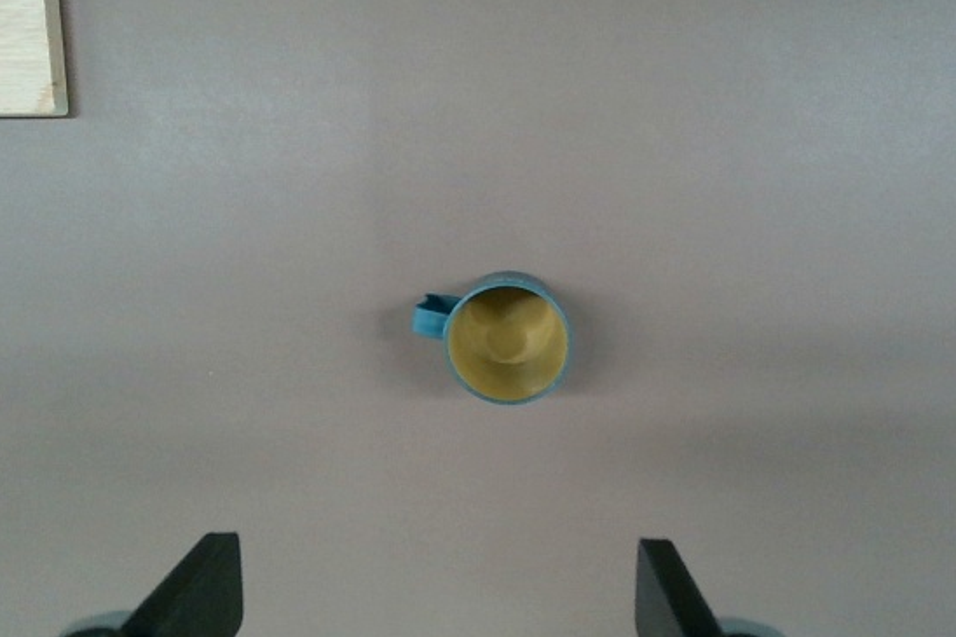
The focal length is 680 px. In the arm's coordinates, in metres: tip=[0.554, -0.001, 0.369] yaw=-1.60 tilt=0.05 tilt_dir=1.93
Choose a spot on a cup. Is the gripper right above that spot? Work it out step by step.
Cup: at (503, 334)
Going straight down, the gripper lands at: (492, 320)
Offset right in the image ≈ 0.008 m
Offset up in the image ≈ -0.011 m
Image right, in the arm's axes = (cos(yaw), sin(yaw)) = (cos(-1.60), sin(-1.60)) = (-0.029, -1.000)
Image up, in the arm's axes = (-sin(yaw), cos(yaw)) = (1.000, -0.029)
Move = offset right × image right + offset up × image up = 0.008 × (-0.029, -1.000) + (-0.011) × (1.000, -0.029) = (-0.011, -0.008) m
New position = tip + move = (0.554, -0.001) + (-0.011, -0.008) = (0.543, -0.009) m
Distance to move = √((-0.011)² + (-0.008)²) = 0.014 m
Lined up (within 0.02 m)? 0.014 < 0.02, so yes
